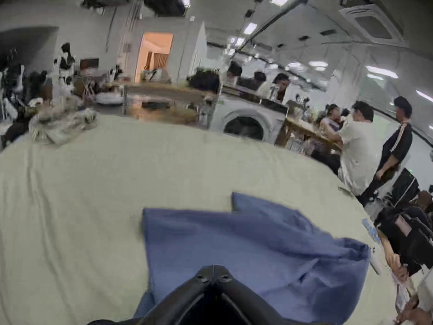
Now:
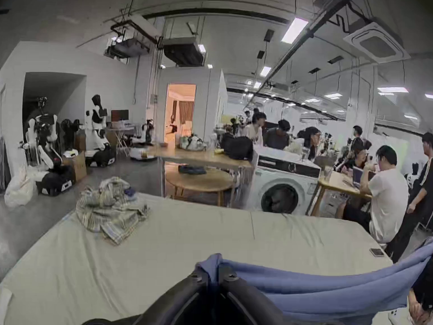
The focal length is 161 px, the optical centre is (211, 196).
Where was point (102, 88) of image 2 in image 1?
[74, 38]
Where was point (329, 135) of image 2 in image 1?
[307, 100]
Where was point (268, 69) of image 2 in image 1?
[254, 26]
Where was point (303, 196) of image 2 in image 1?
[269, 132]
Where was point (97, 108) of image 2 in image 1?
[66, 54]
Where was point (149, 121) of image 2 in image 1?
[118, 65]
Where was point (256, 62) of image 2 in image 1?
[243, 20]
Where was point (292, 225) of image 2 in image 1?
[252, 146]
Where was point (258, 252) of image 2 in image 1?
[207, 156]
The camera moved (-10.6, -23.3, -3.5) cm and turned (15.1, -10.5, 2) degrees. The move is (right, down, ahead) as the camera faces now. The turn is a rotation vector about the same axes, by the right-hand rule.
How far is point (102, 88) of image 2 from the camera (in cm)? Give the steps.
In image 1: (74, 38)
Lens distortion: too large to triangulate
Estimated depth ≈ 333.6 cm
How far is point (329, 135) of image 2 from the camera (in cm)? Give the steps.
In image 1: (307, 100)
Lens distortion: too large to triangulate
Estimated depth ≈ 497.9 cm
